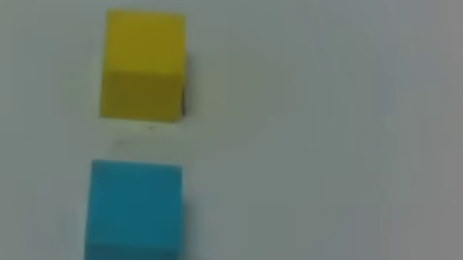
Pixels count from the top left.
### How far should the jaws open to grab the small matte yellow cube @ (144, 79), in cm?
4

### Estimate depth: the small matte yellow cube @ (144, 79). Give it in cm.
41

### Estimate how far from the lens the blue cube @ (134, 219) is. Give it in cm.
36

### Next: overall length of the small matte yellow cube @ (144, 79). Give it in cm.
5

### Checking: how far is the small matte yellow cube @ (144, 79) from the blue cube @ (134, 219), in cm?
8

